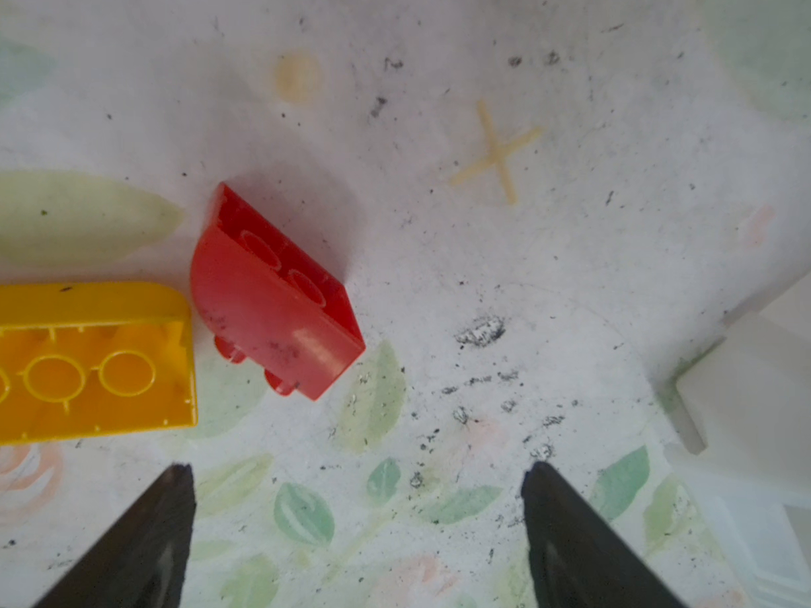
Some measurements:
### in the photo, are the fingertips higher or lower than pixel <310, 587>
higher

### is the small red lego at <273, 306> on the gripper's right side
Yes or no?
no

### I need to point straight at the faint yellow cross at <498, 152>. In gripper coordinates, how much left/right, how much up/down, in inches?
right by 1.6 in; up by 2.0 in

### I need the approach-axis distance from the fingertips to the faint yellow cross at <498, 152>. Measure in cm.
6.9 cm

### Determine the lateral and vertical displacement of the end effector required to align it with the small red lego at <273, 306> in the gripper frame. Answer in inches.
left by 0.8 in; up by 1.2 in

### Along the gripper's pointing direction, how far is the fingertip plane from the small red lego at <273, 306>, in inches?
0.8 in

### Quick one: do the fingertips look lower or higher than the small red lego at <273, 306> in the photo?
lower

